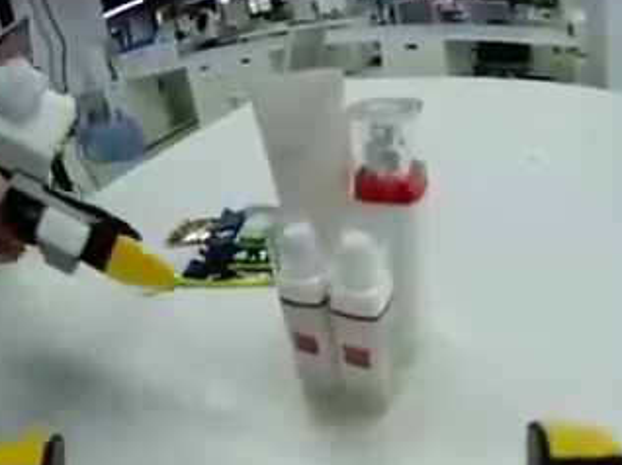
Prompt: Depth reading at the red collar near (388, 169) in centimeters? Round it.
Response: Approximately 21 cm.

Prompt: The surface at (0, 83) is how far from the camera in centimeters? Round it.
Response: Approximately 20 cm.

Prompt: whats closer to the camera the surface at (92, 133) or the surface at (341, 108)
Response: The surface at (341, 108).

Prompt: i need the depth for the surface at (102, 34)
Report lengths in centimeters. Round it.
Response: Approximately 377 cm.

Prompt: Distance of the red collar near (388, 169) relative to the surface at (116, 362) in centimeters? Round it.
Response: Approximately 26 cm.

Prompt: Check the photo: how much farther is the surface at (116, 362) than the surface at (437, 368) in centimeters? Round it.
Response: Approximately 5 cm.

